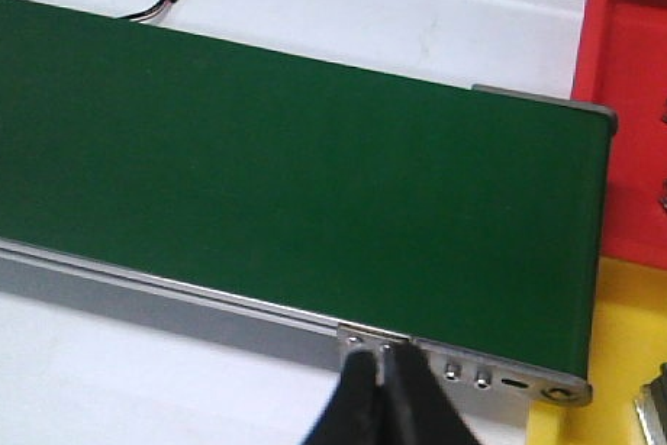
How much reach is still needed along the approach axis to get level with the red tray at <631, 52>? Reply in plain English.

406 millimetres in the pointing direction.

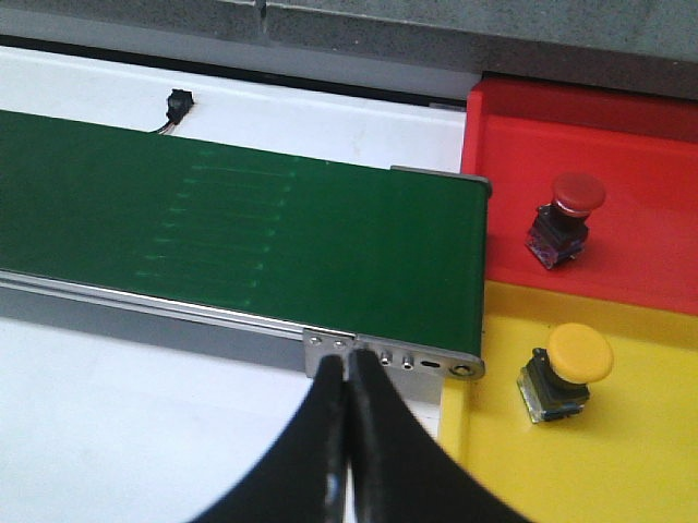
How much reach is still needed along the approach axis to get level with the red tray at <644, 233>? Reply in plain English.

349 millimetres in the pointing direction.

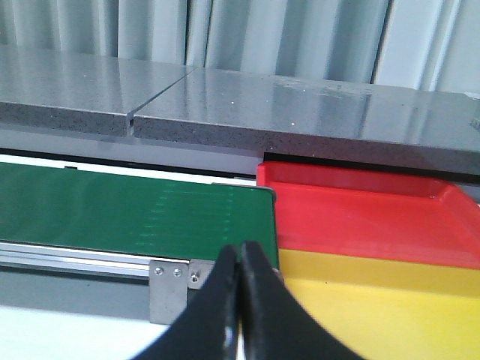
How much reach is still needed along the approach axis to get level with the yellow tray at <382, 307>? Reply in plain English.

205 millimetres in the pointing direction.

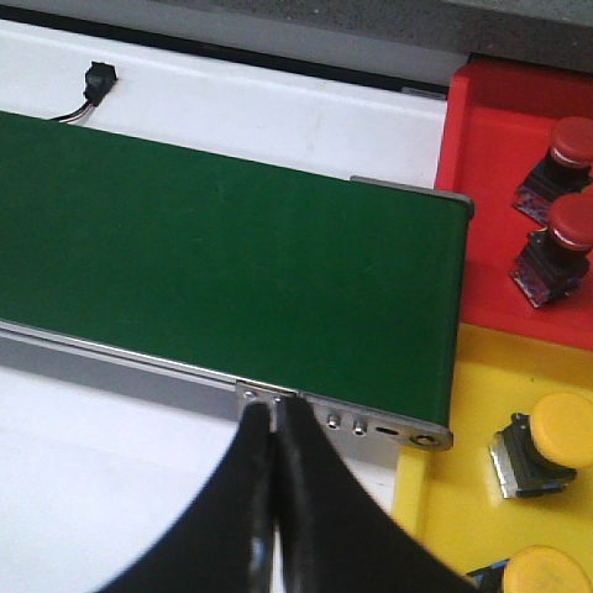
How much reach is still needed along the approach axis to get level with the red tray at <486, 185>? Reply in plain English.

373 millimetres in the pointing direction.

